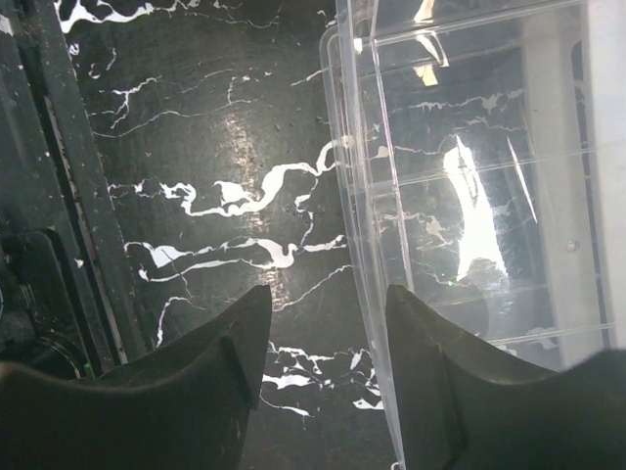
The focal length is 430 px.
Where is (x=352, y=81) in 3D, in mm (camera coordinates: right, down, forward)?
(24, -91, 252)

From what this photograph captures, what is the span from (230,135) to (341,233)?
92mm

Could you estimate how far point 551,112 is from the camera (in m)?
0.244

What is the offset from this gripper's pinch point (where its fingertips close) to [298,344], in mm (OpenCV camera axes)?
(-15, 52, 135)

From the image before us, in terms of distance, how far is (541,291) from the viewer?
0.261 meters

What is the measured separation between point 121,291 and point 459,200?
22.9 cm

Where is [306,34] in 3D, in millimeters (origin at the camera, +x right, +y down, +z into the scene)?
(-3, -117, 249)

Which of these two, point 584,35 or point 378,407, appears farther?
point 378,407

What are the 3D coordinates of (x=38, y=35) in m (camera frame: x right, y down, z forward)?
(-0.167, -0.121, 0.266)

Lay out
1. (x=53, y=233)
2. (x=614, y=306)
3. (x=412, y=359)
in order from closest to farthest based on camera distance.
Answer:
1. (x=412, y=359)
2. (x=614, y=306)
3. (x=53, y=233)

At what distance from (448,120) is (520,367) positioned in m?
0.206

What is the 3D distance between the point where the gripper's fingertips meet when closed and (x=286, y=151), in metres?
0.136

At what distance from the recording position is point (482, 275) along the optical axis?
26.5 centimetres

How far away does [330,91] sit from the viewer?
0.834ft

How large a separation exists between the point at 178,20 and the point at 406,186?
6.64 inches

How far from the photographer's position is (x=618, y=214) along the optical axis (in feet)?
0.811

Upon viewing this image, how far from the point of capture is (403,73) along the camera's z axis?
0.818 ft

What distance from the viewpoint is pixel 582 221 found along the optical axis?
252mm

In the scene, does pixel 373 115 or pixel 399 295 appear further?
pixel 373 115

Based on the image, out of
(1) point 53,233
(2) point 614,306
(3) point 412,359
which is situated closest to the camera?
(3) point 412,359

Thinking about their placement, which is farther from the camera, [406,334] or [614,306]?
[614,306]

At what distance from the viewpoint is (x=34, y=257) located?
0.288 m

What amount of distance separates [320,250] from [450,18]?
0.156 metres

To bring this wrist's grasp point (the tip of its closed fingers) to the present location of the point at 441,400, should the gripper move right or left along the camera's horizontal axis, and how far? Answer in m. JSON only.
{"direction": "right", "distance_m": 0.020}

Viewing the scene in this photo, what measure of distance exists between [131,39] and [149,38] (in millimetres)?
11

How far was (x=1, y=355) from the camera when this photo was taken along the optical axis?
26.6cm

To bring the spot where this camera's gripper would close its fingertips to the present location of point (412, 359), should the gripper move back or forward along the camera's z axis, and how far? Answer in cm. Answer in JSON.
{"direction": "back", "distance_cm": 4.0}
